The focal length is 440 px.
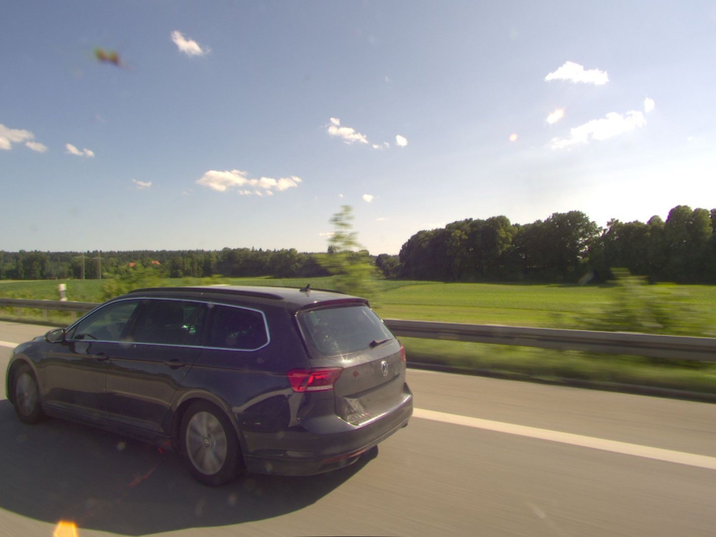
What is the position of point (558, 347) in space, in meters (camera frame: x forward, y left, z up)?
(6.87, -3.09, -1.17)

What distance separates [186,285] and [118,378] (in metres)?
15.2

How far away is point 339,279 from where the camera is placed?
13828mm

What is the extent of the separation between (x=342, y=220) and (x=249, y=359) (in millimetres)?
10998

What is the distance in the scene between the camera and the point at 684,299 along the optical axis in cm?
941

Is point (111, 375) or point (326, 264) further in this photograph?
point (326, 264)

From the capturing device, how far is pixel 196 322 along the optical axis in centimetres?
335

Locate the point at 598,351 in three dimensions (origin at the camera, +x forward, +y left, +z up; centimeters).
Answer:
(661, -356, -118)

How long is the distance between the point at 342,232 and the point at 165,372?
1101cm

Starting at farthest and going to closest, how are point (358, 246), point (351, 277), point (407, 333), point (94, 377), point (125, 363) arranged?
point (358, 246) → point (351, 277) → point (94, 377) → point (125, 363) → point (407, 333)

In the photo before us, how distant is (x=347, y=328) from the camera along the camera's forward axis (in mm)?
2738

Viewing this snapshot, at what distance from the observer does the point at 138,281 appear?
19.3m

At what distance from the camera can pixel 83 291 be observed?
2179 centimetres

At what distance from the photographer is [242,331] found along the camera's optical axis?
3.15 m

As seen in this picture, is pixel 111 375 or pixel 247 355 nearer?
pixel 247 355

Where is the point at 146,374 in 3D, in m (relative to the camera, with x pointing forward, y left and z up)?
(3.44, 1.69, -0.81)

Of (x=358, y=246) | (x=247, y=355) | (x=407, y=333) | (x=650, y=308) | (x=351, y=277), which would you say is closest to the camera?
(x=407, y=333)

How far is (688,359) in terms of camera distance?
6.06 meters

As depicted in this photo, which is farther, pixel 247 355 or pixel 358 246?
pixel 358 246

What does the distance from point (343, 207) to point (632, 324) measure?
8.05 meters

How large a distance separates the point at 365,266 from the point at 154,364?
33.0 feet

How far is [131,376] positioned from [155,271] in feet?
57.3

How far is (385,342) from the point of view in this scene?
2.66 m
